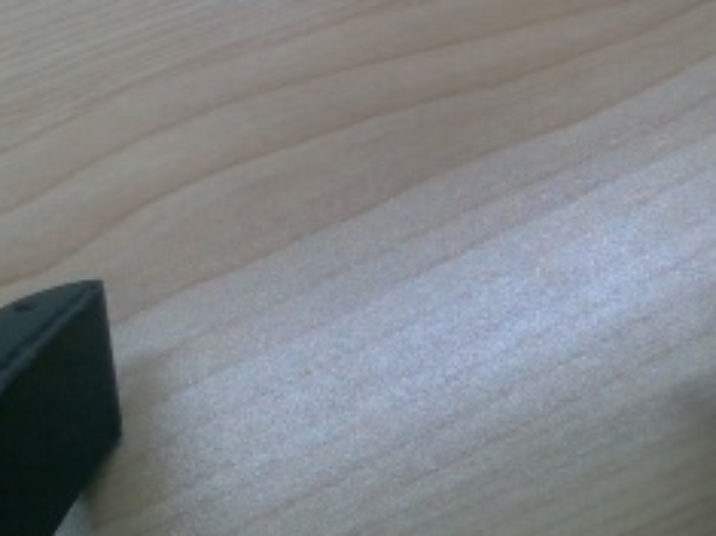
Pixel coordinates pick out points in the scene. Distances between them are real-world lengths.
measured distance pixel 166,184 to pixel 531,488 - 0.081 m
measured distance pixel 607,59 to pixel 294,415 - 0.093 m
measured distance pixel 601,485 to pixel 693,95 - 0.078 m
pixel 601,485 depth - 0.097 m
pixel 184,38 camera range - 0.137 m
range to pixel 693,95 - 0.127 m
